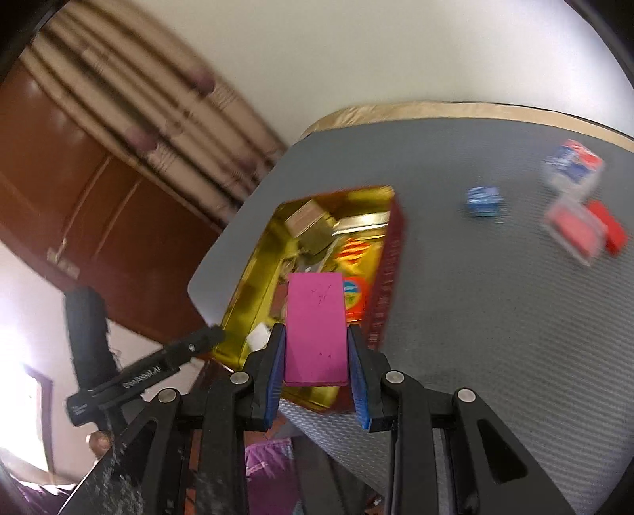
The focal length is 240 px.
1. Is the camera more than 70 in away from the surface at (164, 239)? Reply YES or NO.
NO.
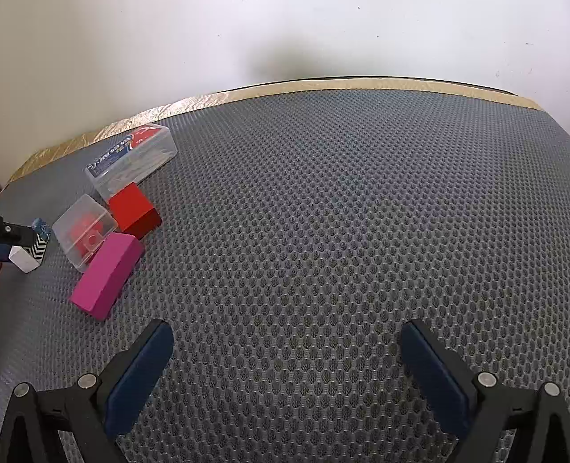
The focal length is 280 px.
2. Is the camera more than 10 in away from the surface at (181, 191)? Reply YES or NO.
NO.
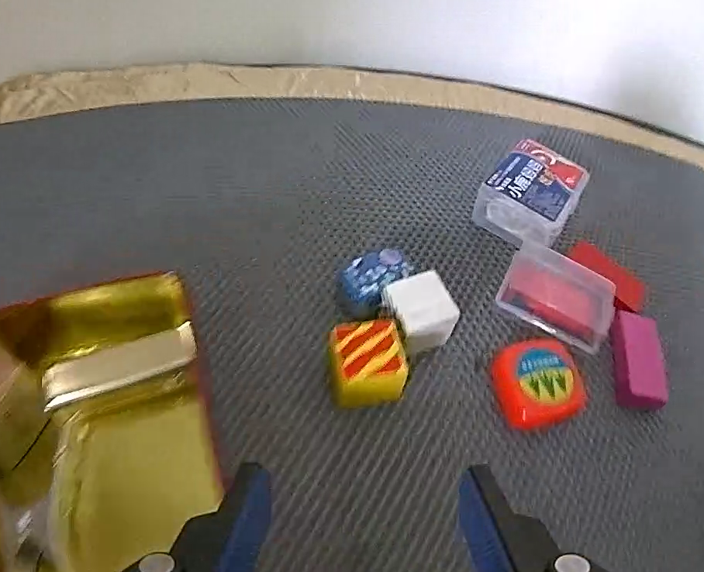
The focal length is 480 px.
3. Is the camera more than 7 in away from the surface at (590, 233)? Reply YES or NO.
YES.
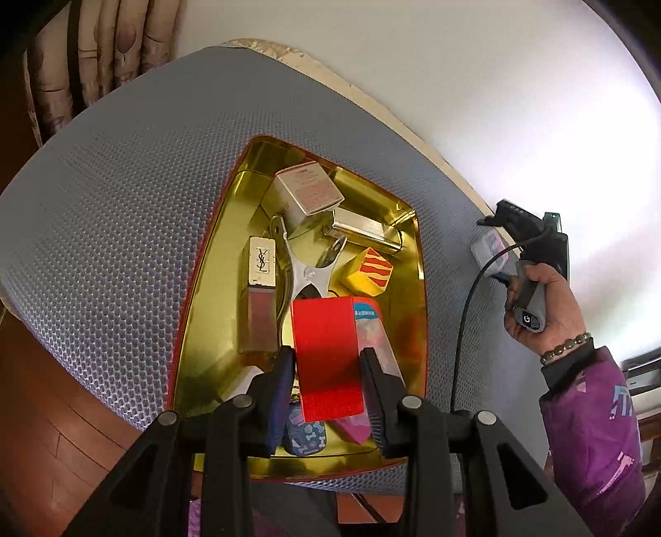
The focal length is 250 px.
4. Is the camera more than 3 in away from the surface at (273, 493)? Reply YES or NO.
YES.
